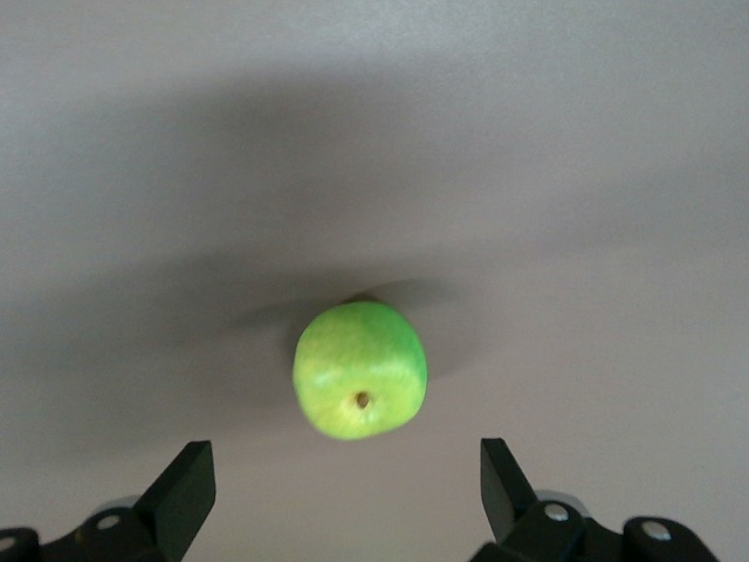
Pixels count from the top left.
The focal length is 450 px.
> Checking: how far is the apple at [359, 370] from my camera right now? In cm, please. A rough figure will do. Leave out the unit.
26
